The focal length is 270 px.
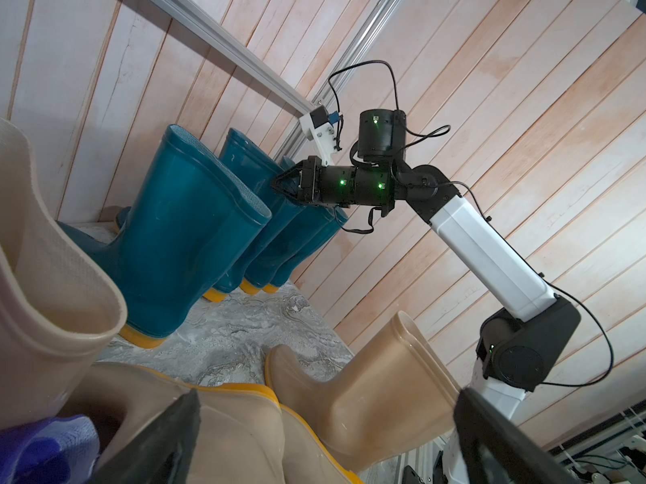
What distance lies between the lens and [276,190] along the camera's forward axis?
0.45 meters

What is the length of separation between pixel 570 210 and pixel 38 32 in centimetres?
94.0

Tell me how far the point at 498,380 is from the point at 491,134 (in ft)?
1.73

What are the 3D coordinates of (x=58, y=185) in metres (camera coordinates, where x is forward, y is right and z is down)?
(0.424, -0.405, -0.081)

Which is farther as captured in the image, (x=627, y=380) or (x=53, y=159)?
(x=627, y=380)

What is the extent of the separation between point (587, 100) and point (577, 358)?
546 mm

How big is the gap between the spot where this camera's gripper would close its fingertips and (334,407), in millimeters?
351

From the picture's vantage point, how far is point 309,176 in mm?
399

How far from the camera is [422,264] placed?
73.2 cm

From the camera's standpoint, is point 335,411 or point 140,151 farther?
point 140,151

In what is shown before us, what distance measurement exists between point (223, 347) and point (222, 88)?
17.86 inches

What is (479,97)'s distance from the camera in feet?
2.11

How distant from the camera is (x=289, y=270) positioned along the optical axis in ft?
2.12

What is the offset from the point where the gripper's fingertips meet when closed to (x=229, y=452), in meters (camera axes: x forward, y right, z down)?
(0.101, -0.069, 0.091)

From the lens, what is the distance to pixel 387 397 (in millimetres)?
378

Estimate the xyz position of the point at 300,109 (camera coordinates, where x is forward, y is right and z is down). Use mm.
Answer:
(695, -58, -313)

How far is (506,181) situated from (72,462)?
0.81 metres

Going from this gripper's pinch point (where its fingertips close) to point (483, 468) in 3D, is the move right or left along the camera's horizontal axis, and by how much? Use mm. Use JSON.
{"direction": "right", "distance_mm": 46}

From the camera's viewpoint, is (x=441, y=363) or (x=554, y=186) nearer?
(x=441, y=363)

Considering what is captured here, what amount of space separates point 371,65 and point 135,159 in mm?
591

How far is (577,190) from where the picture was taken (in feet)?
1.96

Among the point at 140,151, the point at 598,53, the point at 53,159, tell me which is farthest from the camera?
the point at 598,53

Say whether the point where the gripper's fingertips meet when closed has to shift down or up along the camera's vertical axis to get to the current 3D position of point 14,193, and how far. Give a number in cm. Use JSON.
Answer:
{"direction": "up", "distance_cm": 8.1}

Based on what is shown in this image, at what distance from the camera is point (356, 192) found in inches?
15.61

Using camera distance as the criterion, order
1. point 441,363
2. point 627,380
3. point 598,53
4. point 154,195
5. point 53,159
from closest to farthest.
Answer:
1. point 154,195
2. point 441,363
3. point 53,159
4. point 598,53
5. point 627,380

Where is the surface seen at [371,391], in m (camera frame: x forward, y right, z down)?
(0.383, 0.070, 0.201)

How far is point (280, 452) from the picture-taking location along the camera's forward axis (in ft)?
0.79
